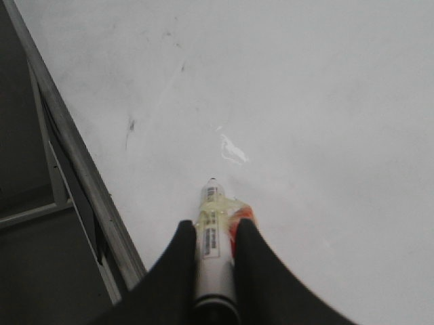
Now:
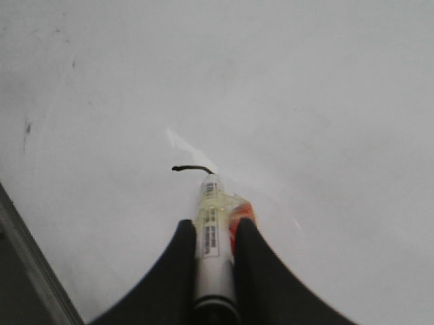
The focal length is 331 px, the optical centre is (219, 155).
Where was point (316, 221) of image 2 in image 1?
out of view
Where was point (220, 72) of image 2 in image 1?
[346, 91]
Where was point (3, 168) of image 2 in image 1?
[104, 161]
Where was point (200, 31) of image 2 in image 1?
[325, 46]
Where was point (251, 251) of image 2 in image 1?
on the gripper
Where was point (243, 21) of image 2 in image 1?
[378, 39]
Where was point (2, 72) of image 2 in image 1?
[109, 69]
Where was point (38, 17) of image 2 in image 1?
[150, 18]
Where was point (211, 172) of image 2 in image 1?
moved
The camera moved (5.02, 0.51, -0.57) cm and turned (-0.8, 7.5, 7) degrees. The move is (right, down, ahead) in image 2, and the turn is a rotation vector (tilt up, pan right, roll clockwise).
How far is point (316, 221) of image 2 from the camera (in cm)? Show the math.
Match in image 1: out of view, so can't triangulate
Depth by eye ~ 19.7 cm
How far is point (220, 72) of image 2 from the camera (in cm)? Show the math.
Match in image 1: (346, 91)
Lens distortion: small
Without the rotation = (346, 91) rotated by (0.8, -7.5, -7) degrees = (290, 77)
Parallax in x = 290 - 220 = 70 px
Pixels from centre = 290 - 219 = 71 px
Depth = (focal length * move right - pixels from centre * move ahead) / parallax = (331 * 5.02 - 71 * (-0.57)) / 70 = (1661.62 - (-40.47)) / 70 = 1702.09 / 70 = 24.3 cm
